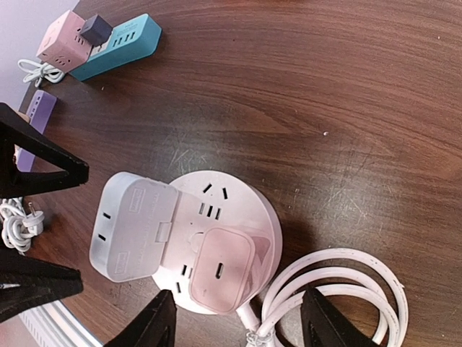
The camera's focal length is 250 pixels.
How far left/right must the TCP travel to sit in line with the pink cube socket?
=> Left: 22.0 cm.
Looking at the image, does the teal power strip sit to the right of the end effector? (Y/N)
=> N.
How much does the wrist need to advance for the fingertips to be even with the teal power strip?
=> About 21.7 cm.
